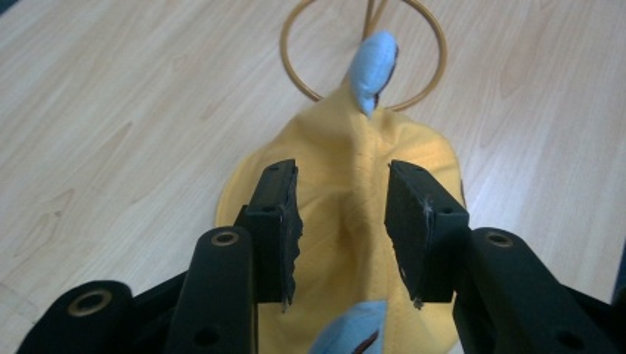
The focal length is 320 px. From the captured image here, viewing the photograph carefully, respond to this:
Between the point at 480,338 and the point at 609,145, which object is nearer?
the point at 480,338

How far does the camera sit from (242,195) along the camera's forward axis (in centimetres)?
25.5

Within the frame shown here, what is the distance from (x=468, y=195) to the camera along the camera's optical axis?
10.31 inches

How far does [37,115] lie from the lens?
0.285 m

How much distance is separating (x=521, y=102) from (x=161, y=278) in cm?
34.2

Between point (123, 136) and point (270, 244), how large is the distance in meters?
0.260

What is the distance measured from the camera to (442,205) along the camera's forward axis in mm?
77

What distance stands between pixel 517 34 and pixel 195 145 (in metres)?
0.331

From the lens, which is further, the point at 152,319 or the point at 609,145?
the point at 609,145

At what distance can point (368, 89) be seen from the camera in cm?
13.8

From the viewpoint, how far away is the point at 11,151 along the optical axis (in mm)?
273

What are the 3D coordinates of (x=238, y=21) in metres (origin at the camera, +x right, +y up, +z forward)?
(-0.075, 0.157, 0.322)

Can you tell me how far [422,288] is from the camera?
79 millimetres

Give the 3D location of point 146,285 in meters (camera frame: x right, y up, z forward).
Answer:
(-0.125, -0.081, 0.239)

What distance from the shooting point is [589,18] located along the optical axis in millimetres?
328

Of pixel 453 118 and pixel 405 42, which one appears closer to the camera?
pixel 453 118

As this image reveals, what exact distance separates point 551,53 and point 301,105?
25.1 centimetres

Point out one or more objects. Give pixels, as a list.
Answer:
- hat (347,168)
